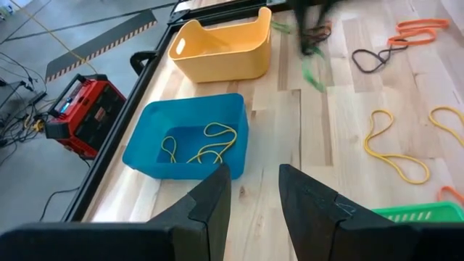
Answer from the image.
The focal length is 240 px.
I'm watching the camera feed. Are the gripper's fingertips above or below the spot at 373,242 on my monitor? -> Above.
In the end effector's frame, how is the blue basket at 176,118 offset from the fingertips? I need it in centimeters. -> Left 11.9cm, then down 6.9cm, then forward 32.4cm.
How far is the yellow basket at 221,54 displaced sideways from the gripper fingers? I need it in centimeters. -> Left 3.4cm.
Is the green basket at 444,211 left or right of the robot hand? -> Right.
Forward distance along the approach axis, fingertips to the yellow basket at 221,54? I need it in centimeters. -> 34.8cm.
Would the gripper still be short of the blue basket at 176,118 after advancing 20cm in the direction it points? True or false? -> True.
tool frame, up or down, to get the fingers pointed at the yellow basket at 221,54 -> Up.
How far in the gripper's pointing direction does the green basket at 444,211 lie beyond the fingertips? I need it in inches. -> 3.4in.
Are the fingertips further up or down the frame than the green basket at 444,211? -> Up.
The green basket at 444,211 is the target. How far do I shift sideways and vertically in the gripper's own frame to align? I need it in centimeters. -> Right 18.9cm, then down 9.0cm.
